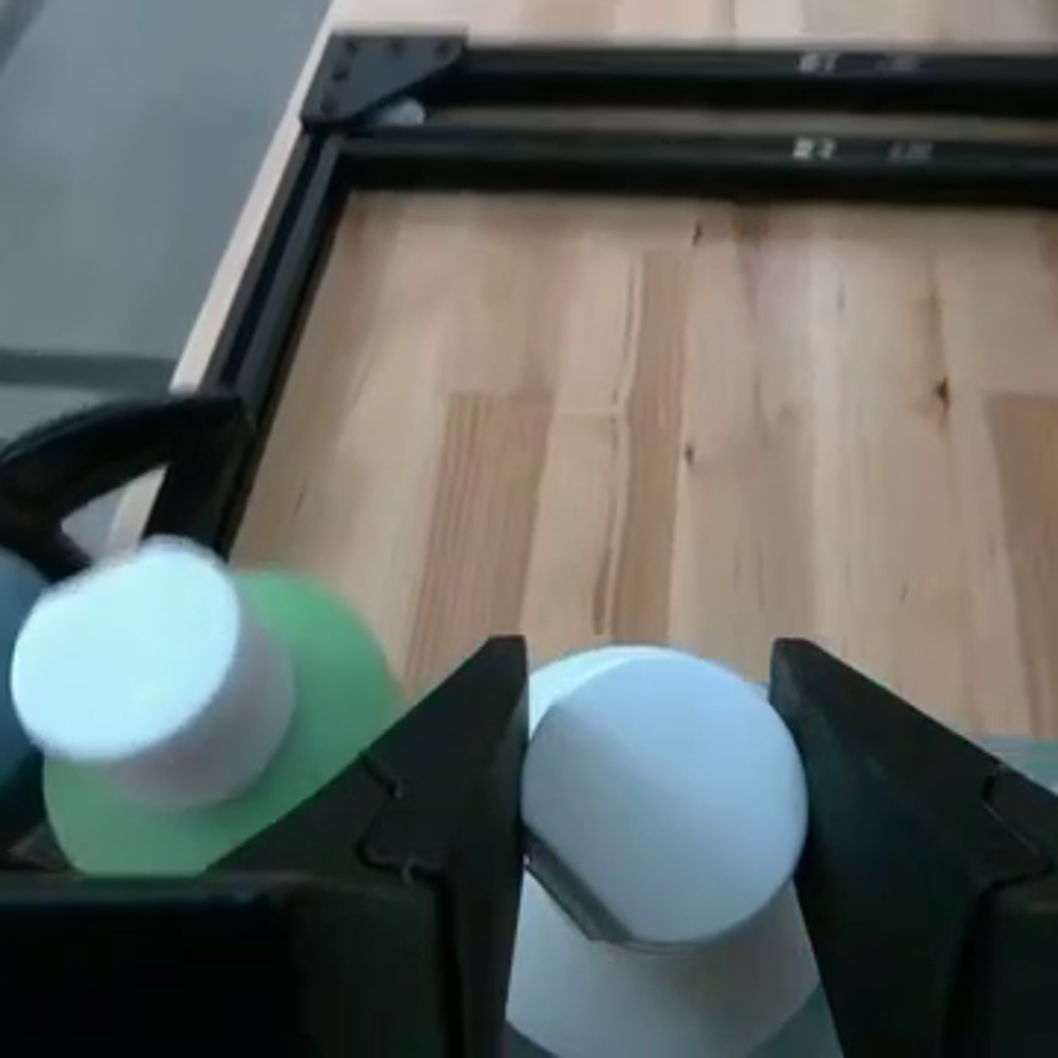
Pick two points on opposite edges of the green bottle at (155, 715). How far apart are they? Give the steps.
Real size ≈ 4.5 cm
Endpoints: (46, 768), (356, 619)
Size in the image = √((356 − 46)² + (768 − 619)²) = 344 px
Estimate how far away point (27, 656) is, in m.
0.109
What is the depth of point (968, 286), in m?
0.356
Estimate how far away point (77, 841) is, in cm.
12.5
